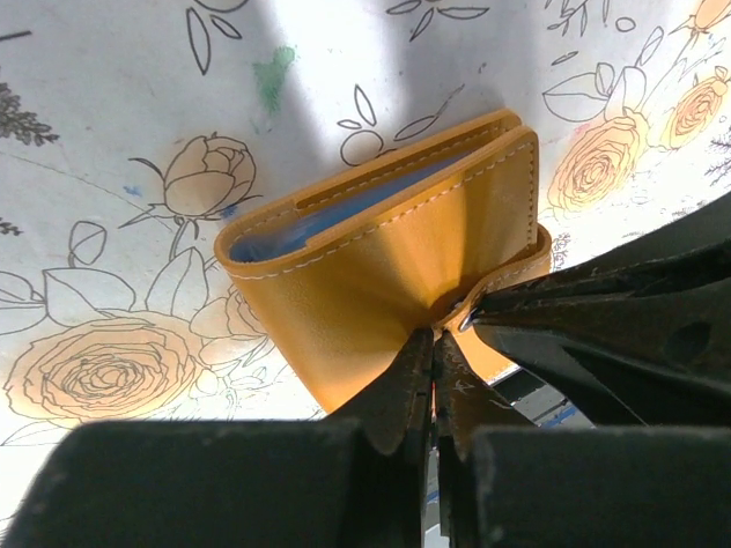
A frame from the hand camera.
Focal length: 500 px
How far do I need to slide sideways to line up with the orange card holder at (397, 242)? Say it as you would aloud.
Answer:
left seven millimetres
